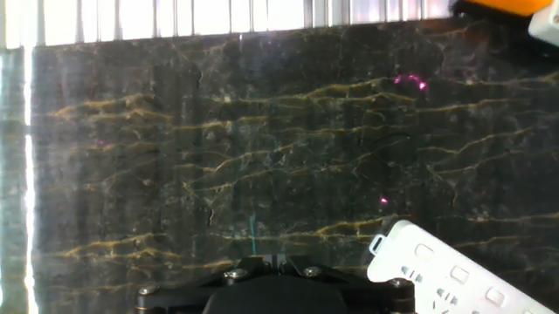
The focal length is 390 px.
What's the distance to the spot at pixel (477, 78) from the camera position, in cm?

I'd say 41.0 cm.

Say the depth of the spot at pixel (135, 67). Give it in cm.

Roughly 40.2 cm.

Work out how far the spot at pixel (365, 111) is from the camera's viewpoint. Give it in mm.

Somewhere near 407 mm.

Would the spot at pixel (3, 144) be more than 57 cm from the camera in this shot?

No.

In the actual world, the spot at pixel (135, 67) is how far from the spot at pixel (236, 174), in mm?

About 149 mm apart.

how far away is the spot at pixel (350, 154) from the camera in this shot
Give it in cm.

I'd say 40.5 cm.

